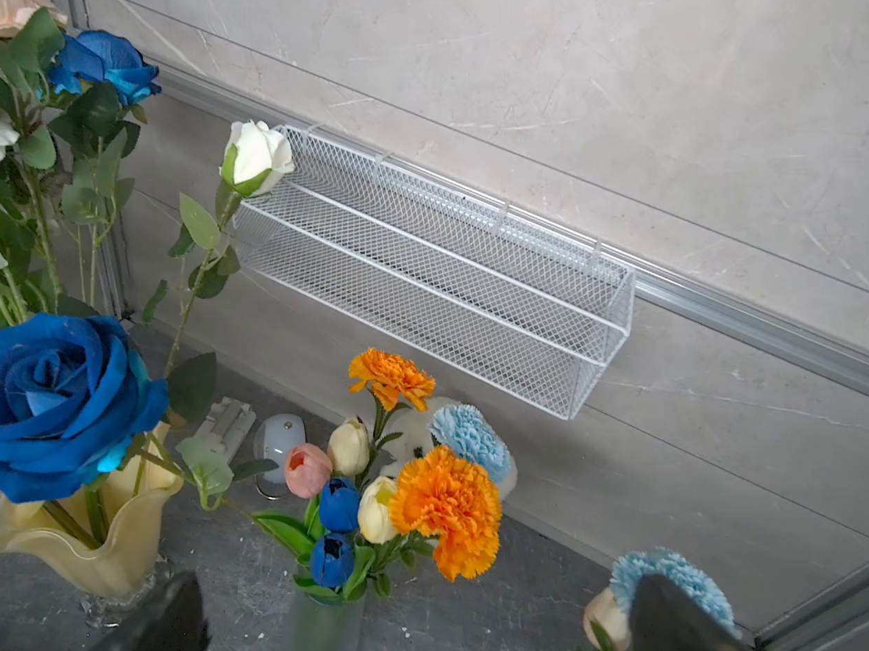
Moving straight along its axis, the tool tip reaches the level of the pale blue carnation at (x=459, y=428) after 22.6 centimetres.
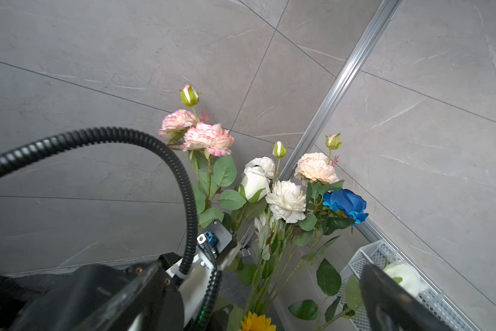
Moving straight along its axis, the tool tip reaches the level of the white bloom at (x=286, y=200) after 19.8 centimetres.
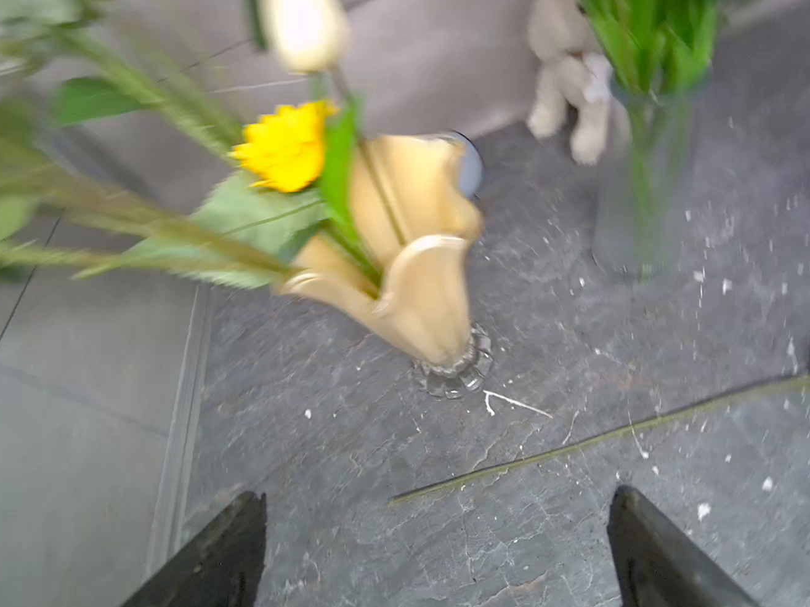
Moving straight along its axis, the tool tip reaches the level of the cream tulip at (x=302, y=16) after 15.9 centimetres.
